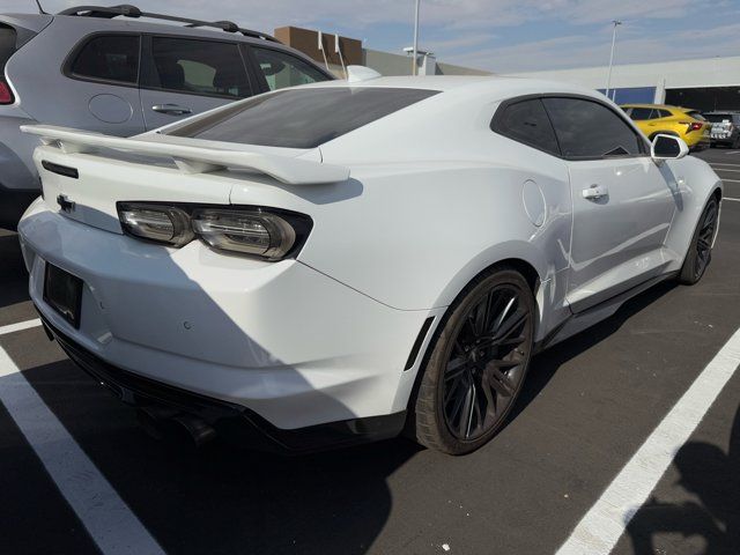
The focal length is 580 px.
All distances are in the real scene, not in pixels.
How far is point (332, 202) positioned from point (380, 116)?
706 millimetres

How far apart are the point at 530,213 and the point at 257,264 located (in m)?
1.22

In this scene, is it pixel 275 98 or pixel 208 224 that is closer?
pixel 208 224

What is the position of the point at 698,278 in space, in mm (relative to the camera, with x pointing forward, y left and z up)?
(4758, -2676, -5)

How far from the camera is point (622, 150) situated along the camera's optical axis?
3.37 metres

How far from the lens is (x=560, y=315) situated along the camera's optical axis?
2.80m

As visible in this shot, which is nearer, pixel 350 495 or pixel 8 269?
pixel 350 495

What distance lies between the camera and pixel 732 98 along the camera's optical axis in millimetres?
49094

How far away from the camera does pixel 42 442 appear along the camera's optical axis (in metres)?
2.43

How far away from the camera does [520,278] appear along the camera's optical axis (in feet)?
7.87

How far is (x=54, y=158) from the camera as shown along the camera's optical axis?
2.19 meters

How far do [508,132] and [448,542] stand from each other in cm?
165

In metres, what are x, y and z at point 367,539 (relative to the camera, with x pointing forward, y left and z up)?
(1.95, 0.01, -0.87)

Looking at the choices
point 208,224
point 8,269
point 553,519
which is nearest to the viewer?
point 208,224

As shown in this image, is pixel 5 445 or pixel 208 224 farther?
pixel 5 445

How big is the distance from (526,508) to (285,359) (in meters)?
1.08

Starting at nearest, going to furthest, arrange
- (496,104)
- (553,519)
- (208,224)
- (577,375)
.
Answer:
(208,224) → (553,519) → (496,104) → (577,375)

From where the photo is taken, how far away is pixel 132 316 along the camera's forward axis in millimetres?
1795

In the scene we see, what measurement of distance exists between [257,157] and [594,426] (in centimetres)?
197

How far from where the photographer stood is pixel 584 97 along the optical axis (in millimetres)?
3211

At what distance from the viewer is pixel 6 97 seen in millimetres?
3838

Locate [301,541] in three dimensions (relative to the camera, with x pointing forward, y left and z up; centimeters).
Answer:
(193, 23, -87)

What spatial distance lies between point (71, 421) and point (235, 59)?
357cm
